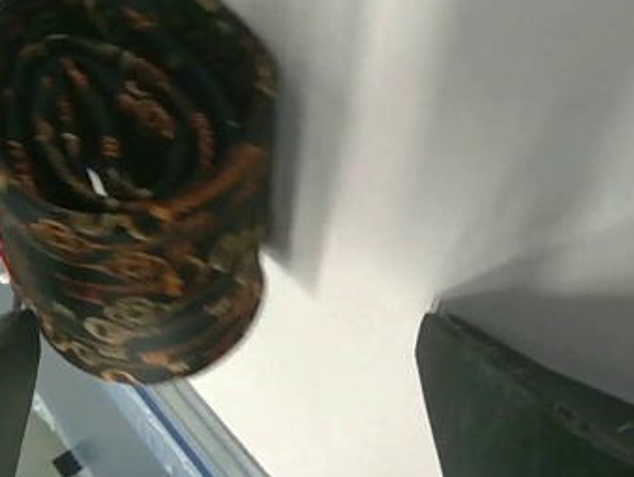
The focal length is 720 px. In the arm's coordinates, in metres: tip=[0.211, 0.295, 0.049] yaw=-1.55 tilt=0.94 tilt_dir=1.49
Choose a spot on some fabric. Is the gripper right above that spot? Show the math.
Fabric: at (122, 92)
Going straight down, the gripper lands at: (399, 234)
Gap right in the picture ≈ -0.057 m
Gap up in the picture ≈ 0.024 m
Picture right, in the arm's axes = (cos(yaw), sin(yaw)) = (cos(-1.55), sin(-1.55)) = (0.021, -1.000)
Picture up, in the arm's axes = (-sin(yaw), cos(yaw)) = (1.000, 0.021)
Move = gap right * picture right + gap up * picture up = -0.057 * (0.021, -1.000) + 0.024 * (1.000, 0.021) = (0.023, 0.058) m
Target = tip + move = (0.211, 0.295) + (0.023, 0.058) = (0.234, 0.353) m
Distance to move = sqrt(0.023^2 + 0.058^2) = 0.062 m
Lined up (within 0.02 m)? 0.062 >= 0.02, so no
